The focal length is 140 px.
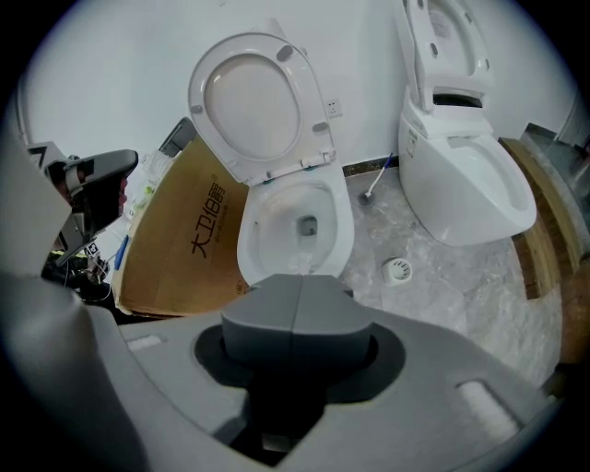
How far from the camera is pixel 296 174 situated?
460mm

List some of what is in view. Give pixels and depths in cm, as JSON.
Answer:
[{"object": "dark outlet", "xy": [306, 226], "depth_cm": 63.6}]

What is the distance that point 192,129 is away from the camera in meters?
0.418

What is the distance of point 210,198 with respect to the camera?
54.9cm

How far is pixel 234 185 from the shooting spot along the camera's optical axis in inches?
27.74

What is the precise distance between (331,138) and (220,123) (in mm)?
319

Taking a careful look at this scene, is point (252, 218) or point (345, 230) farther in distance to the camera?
point (252, 218)

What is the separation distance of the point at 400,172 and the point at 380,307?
71.3 cm

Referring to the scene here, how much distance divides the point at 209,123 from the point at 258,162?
19.1cm

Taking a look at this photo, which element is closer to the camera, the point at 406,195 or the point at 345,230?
the point at 345,230

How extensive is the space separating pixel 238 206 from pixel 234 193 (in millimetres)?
73

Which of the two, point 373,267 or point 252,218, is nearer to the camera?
point 252,218

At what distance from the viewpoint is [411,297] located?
0.478m

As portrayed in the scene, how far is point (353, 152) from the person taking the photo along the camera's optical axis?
2.312 ft

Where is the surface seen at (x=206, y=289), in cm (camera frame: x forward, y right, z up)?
(45.8, -34.9, -22.1)

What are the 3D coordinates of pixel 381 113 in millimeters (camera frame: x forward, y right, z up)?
(488, 403, 574)

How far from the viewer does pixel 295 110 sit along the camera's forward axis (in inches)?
11.30

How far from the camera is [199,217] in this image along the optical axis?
1.600 feet
